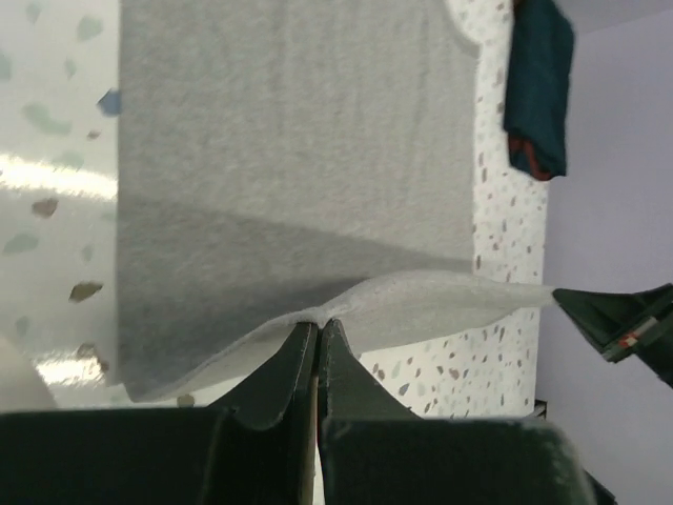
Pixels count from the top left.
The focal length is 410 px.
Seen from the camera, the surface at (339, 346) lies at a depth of 10.9 cm.
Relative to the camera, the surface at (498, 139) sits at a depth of 59.5 cm.
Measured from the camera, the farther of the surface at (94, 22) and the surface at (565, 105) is the surface at (565, 105).
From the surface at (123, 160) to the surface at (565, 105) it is 77.4 cm.
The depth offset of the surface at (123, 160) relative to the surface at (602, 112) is -54.9 cm.
